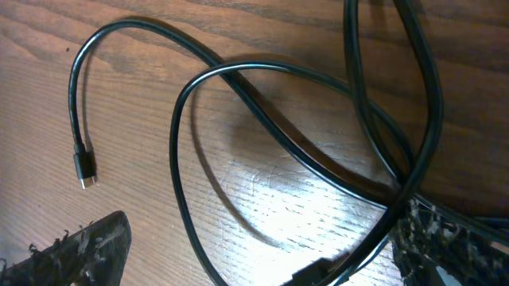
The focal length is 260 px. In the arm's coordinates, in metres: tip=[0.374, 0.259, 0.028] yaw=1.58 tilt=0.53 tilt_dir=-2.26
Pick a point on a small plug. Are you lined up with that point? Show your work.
Small plug: pixel (85, 170)
Spot straight below the gripper: (282, 205)
Error right in the image ≈ -0.142 m
Error up in the image ≈ 0.006 m
Image right, in the arm's axes = (cos(yaw), sin(yaw)) = (cos(1.58), sin(1.58)) = (-0.009, 1.000)
Image up, in the arm's axes = (-sin(yaw), cos(yaw)) = (-1.000, -0.009)
Move = error right · image right + error up · image up = -0.142 · (-0.009, 1.000) + 0.006 · (-1.000, -0.009) = (-0.005, -0.142) m
New position = tip + move = (0.374, 0.259) + (-0.005, -0.142) = (0.369, 0.117) m
Distance to move = √((-0.005)² + (-0.142)²) = 0.142 m
Lined up (within 0.02 m)? 0.142 ≥ 0.02, so no
